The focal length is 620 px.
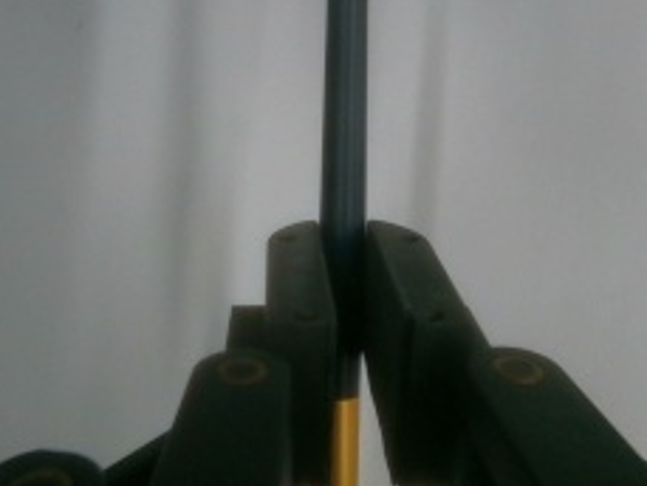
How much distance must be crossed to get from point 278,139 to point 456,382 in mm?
113

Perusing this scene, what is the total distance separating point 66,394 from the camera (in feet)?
0.529

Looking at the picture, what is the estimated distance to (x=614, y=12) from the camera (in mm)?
195

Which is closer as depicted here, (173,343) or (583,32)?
(173,343)

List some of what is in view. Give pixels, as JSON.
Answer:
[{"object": "slim brush handle", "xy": [346, 63]}]

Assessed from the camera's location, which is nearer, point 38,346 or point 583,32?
point 38,346

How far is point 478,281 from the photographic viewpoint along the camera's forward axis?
0.185 m

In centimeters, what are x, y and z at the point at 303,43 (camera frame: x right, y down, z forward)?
(-0.6, -5.7, 17.5)

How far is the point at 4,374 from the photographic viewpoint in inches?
6.22

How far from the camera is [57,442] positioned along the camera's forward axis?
0.161 metres

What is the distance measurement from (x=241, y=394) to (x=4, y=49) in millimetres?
140

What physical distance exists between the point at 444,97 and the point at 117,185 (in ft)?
0.321

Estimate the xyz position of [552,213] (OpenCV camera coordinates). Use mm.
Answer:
(69, -9, 190)

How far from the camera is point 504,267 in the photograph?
0.612 feet

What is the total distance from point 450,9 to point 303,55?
0.047m

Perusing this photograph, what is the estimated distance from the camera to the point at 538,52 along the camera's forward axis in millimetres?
190

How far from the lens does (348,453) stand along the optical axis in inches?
3.82
